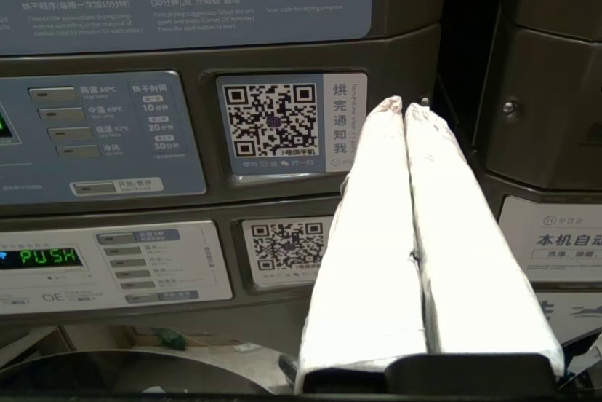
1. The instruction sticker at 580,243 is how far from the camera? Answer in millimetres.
Roughly 431 millimetres
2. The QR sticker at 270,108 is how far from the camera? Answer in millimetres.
Roughly 327 millimetres
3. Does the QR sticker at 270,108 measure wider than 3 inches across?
Nope
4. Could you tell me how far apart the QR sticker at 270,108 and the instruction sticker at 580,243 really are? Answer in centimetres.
Roughly 30.4 centimetres
